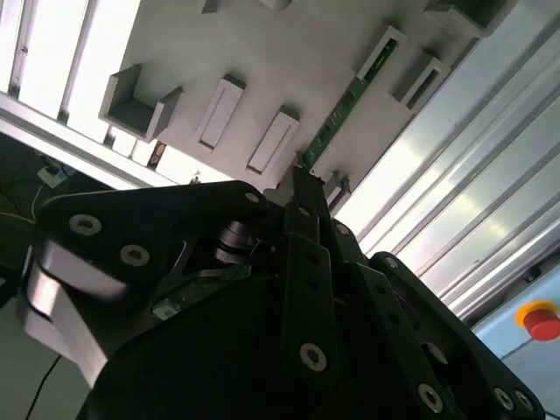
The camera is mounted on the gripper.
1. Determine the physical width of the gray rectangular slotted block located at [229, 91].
2 cm
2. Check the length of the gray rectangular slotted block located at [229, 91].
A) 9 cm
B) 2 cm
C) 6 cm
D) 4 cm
C
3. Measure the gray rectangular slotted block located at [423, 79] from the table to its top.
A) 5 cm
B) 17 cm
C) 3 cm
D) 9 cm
C
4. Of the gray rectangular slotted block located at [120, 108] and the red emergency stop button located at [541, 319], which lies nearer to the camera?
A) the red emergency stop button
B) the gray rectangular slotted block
B
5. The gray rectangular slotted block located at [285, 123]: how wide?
2 cm
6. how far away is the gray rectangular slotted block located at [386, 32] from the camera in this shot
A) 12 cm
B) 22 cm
B
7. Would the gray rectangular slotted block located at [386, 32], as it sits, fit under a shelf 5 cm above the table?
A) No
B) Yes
B
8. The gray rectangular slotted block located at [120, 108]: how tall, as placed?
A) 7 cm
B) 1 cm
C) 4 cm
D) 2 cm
C
